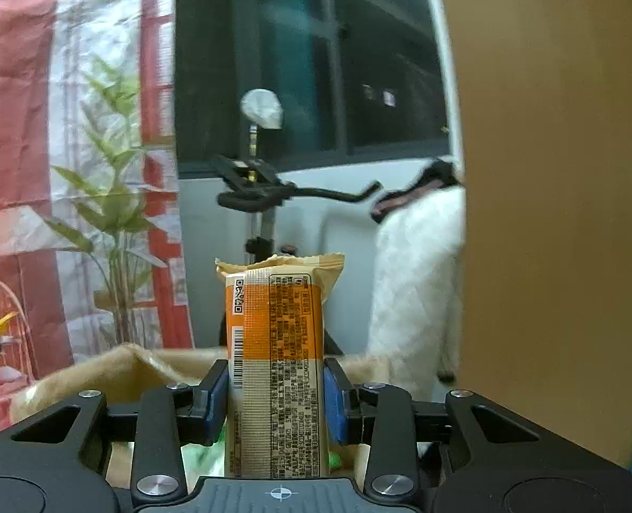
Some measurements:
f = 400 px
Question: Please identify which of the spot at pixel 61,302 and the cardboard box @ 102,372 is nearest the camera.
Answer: The cardboard box @ 102,372.

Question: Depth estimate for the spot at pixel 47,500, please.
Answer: 4.1cm.

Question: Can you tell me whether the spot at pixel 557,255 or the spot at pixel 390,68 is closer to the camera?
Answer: The spot at pixel 557,255.

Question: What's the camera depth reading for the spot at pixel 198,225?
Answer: 160.4cm.

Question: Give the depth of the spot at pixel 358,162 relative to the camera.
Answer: 150.3cm.

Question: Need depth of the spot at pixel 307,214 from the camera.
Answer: 160.1cm.

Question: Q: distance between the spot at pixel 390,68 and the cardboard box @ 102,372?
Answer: 143.2cm.

